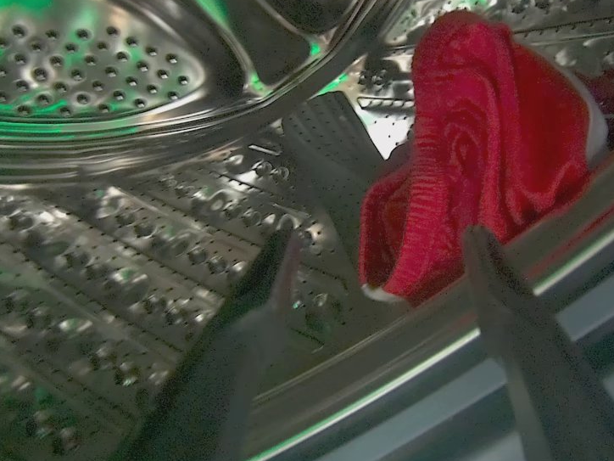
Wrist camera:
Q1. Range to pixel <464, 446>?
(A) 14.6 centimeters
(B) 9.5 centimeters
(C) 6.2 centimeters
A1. (A)

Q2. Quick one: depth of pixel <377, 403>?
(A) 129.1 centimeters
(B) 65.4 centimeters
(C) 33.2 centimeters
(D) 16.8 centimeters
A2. (D)

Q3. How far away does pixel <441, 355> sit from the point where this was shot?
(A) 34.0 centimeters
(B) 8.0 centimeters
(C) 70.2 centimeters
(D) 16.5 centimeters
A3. (D)

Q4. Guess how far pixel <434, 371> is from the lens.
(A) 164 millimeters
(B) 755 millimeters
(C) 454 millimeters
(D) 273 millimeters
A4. (A)

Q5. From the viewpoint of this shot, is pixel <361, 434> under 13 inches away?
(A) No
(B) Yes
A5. (B)

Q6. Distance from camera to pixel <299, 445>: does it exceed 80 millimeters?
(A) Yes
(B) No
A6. (A)

